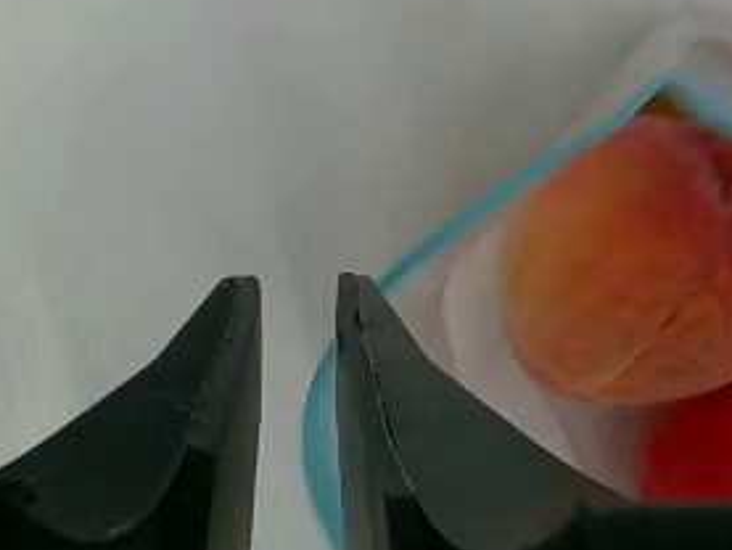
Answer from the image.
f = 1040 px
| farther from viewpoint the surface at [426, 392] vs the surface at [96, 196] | the surface at [96, 196] |
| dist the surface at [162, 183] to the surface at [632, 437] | 14.7 centimeters |
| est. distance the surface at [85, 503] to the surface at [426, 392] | 3.8 centimeters |
